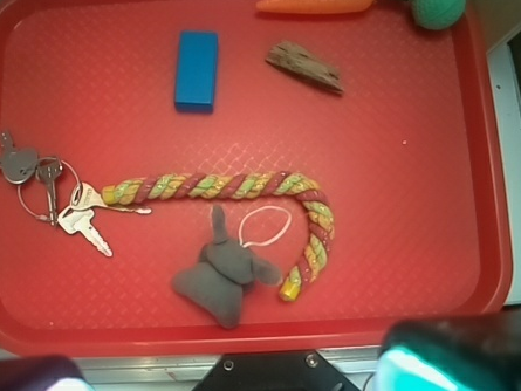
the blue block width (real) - 3.1 cm.
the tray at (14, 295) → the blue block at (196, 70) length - 21.7 cm.
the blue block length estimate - 6.4 cm.
